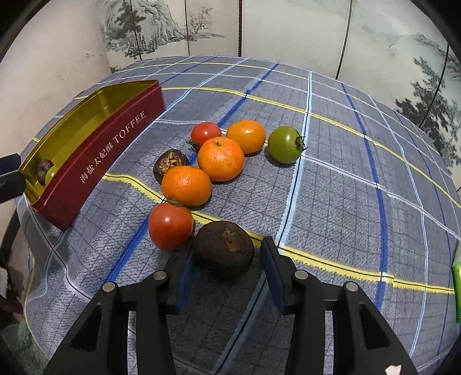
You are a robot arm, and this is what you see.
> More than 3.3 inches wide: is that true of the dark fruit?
No
